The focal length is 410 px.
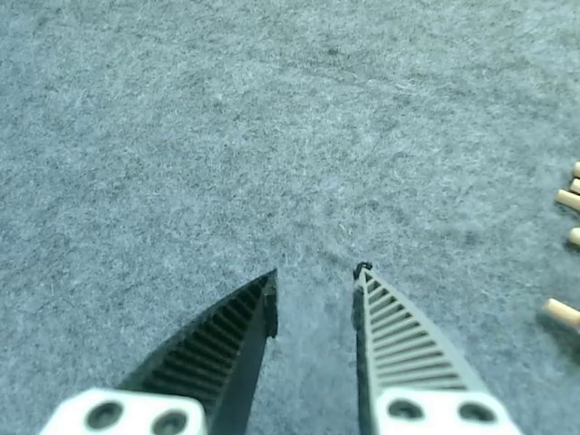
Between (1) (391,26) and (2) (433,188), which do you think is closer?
(2) (433,188)

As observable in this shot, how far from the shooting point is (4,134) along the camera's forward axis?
0.24m

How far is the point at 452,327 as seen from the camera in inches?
5.76

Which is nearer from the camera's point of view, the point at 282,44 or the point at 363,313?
the point at 363,313

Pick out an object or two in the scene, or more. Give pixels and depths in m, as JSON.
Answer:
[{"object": "carpet", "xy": [273, 118], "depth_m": 0.197}]

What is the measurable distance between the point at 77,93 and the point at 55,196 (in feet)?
0.21

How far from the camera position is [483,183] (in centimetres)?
16.1

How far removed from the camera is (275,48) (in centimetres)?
21.1

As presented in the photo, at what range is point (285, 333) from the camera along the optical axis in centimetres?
16.1

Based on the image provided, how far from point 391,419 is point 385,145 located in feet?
0.41

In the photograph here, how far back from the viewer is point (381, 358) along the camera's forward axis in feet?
0.30

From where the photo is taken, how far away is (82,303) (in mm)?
187

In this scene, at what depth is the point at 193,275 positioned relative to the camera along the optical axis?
0.18 meters

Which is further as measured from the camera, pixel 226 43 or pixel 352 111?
pixel 226 43

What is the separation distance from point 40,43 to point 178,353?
0.837 ft

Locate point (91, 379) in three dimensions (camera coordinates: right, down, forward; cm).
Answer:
(-8.4, 6.9, 17.3)

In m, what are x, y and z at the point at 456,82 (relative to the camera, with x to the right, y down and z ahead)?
(0.073, -0.058, 0.179)

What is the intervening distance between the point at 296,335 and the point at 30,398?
12.1 cm
